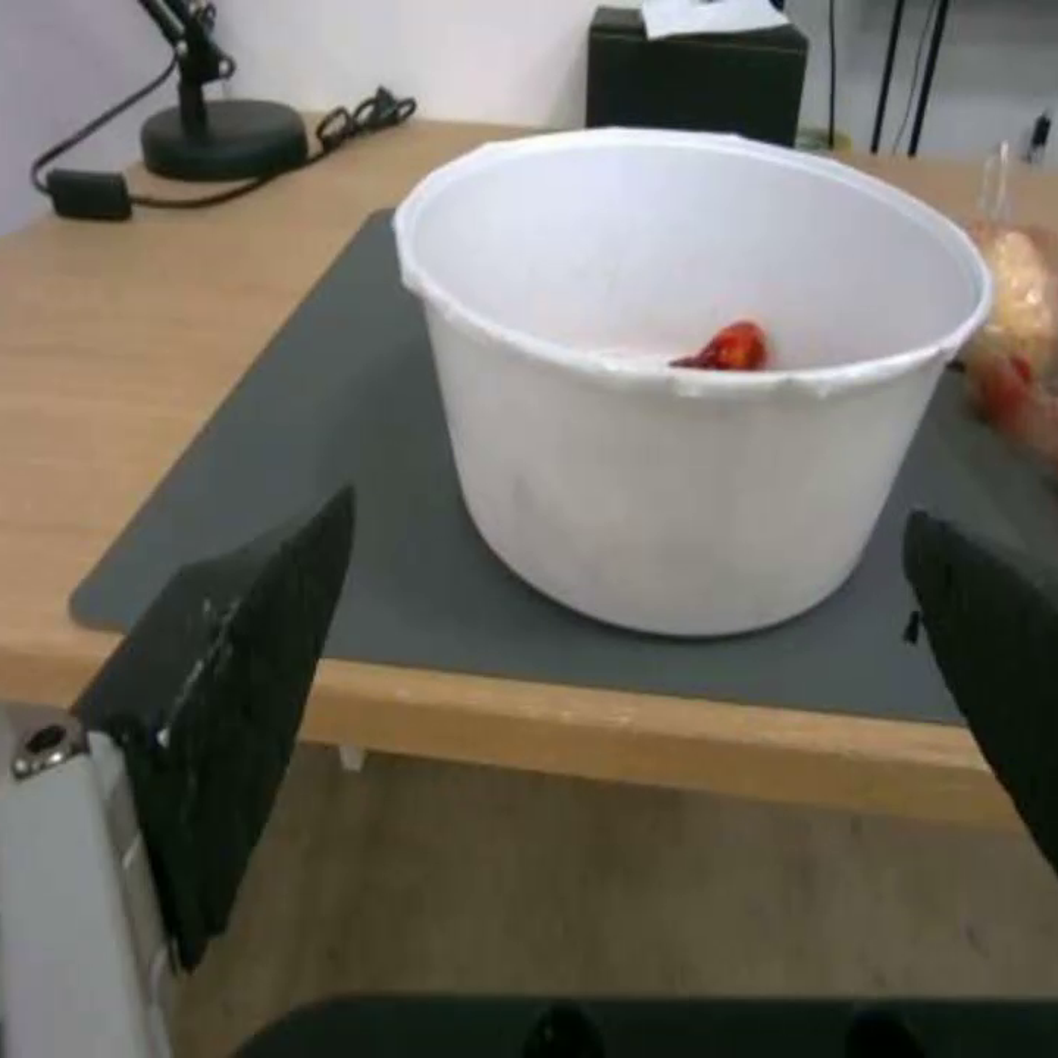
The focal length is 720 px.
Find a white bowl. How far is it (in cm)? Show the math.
Pixel: (676, 501)
Edge pixels: (395, 220), (891, 481)
Apparent size = sqrt((891 - 395)^2 + (481 - 220)^2) = 560 px
True size: about 20.4 cm
Distance from the camera = focal length * true size / apparent size = 720 * 20.4 / 560 = 26.2 cm
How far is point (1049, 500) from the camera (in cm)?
35.1
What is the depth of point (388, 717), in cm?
26.4
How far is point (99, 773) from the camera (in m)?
0.071
